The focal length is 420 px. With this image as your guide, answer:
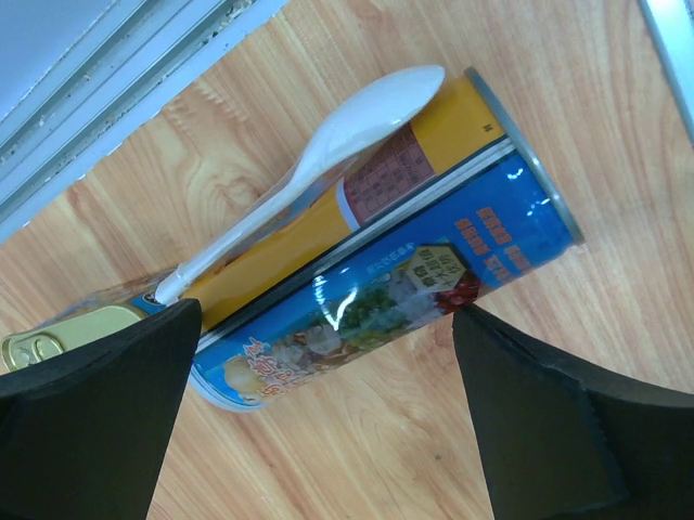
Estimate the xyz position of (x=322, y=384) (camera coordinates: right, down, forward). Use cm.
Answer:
(-1.2, 6.9, 23.0)

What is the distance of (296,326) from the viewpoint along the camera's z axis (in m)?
0.137

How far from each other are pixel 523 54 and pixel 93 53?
22.3cm

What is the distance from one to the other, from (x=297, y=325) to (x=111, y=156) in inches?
5.69

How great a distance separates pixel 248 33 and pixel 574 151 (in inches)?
5.38

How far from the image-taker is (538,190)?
10.4cm

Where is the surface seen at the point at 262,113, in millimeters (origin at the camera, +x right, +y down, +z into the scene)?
(-35, -62, 182)

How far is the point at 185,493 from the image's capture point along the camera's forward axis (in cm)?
30.0

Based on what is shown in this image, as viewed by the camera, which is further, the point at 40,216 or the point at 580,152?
the point at 40,216

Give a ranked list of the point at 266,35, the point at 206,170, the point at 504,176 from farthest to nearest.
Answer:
the point at 206,170 → the point at 266,35 → the point at 504,176

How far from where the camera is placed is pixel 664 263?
163 mm

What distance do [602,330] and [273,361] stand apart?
140 mm

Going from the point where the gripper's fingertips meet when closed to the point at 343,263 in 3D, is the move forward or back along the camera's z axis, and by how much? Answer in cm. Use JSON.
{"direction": "back", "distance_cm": 2.3}

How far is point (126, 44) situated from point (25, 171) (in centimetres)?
9.7

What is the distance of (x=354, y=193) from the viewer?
4.84 inches

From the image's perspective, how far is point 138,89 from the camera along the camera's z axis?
0.709 ft

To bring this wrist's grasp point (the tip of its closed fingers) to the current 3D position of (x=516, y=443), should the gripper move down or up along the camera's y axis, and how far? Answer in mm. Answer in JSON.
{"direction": "down", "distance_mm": 24}

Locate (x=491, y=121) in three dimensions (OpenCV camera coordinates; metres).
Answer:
(0.037, -0.034, 0.105)

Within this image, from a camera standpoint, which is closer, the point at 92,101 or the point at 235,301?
the point at 235,301

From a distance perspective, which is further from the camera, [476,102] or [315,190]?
[315,190]

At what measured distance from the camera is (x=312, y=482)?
10.28 inches

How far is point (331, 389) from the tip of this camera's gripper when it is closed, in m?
0.096

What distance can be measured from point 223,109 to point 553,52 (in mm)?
133

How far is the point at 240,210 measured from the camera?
203mm

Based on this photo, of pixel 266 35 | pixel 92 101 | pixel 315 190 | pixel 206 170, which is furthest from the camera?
pixel 92 101

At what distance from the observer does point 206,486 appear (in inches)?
11.43

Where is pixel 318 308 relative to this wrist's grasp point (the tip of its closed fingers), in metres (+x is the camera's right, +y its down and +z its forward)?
(-0.002, -0.004, -0.016)
